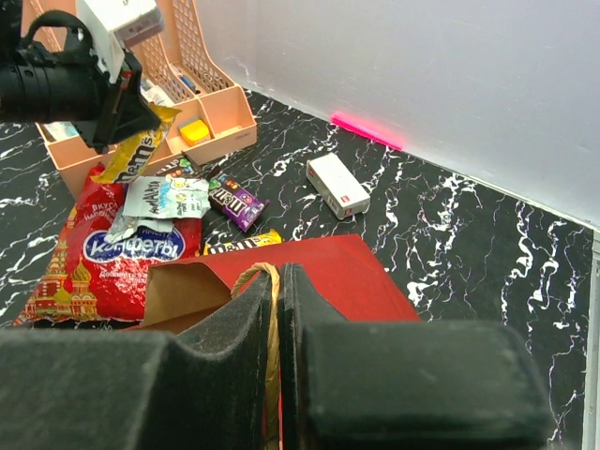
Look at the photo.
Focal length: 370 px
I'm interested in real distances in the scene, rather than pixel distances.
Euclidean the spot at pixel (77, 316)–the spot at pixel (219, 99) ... 41.7 centimetres
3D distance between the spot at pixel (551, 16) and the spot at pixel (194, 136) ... 56.1 centimetres
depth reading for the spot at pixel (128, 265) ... 44.2 centimetres
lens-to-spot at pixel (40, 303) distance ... 43.5 centimetres
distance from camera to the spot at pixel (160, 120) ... 42.4 centimetres
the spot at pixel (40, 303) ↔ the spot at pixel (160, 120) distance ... 26.1 centimetres
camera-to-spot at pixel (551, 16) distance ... 50.9 centimetres
